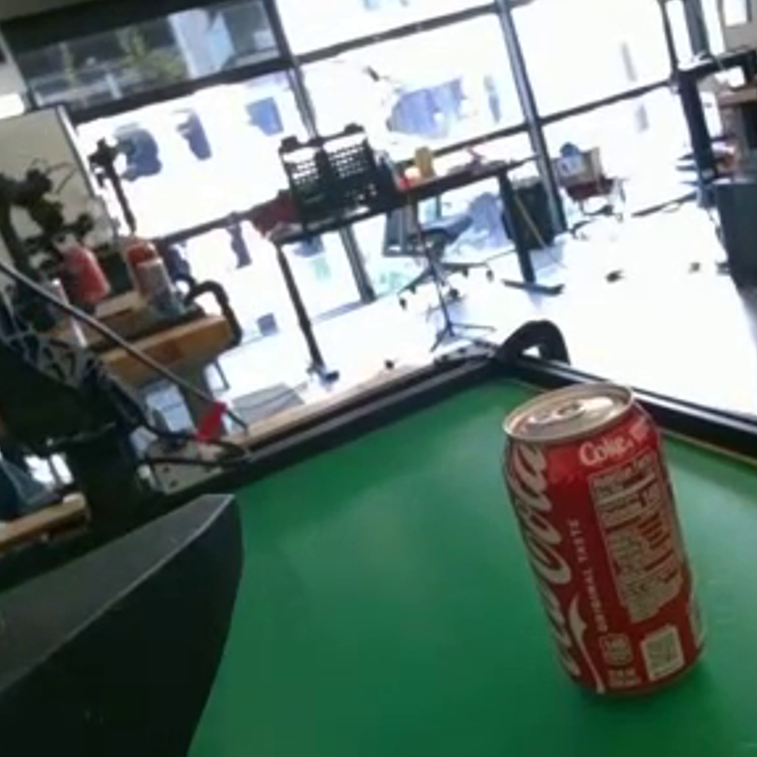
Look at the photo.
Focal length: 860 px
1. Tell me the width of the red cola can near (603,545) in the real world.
About 6.1 cm.
